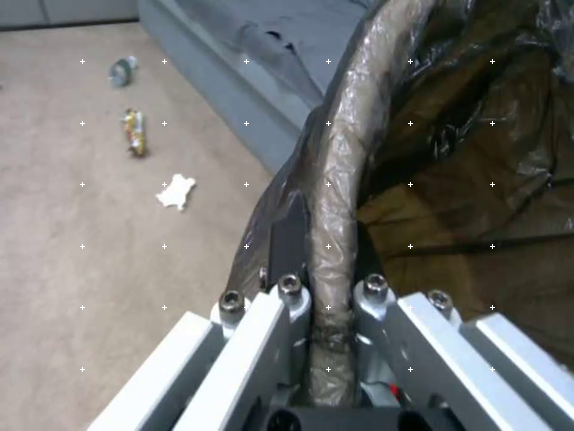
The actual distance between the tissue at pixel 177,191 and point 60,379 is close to 42 cm.
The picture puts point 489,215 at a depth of 21 cm.
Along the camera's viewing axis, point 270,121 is 82 cm out.
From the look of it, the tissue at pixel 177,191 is 80 cm from the camera.
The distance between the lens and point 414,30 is 12 cm.
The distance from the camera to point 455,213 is 22 cm.
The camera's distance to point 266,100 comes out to 80 cm.
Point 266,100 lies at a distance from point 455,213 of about 65 cm.
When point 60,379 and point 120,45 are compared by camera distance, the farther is point 120,45.
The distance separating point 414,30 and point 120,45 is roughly 155 cm.
